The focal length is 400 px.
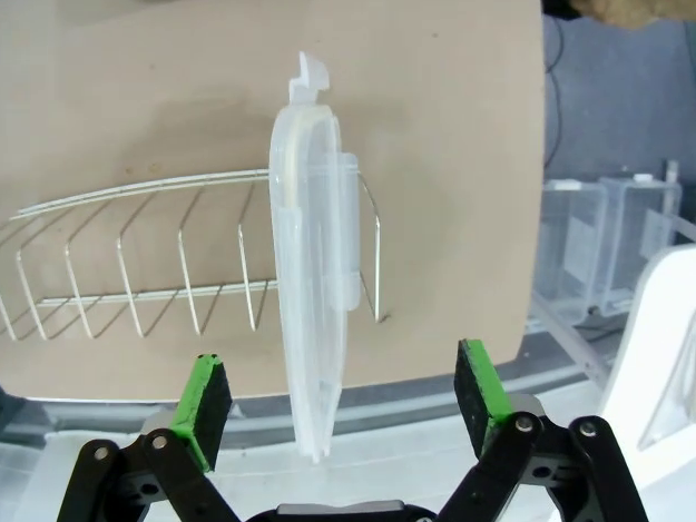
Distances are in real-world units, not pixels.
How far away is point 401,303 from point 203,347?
0.593ft

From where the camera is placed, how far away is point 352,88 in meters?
0.275

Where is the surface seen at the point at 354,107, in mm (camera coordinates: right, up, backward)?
(5, 112, -281)

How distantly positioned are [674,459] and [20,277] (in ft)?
3.773

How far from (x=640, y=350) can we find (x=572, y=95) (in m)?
1.074

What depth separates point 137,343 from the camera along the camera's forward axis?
332 mm

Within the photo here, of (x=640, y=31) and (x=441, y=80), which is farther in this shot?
(x=640, y=31)

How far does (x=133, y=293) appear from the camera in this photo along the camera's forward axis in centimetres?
31.3

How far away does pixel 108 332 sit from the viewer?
324 mm

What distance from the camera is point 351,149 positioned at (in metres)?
0.293

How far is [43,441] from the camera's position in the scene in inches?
54.99

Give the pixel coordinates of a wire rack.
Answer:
(195, 262)

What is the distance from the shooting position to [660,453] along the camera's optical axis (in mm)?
563

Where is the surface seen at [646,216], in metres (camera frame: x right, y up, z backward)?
(1.259, 0.193, -1.373)

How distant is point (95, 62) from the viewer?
23.9cm

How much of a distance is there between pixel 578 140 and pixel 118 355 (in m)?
1.454

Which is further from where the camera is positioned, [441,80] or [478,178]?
[478,178]

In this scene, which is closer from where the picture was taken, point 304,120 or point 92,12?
point 304,120
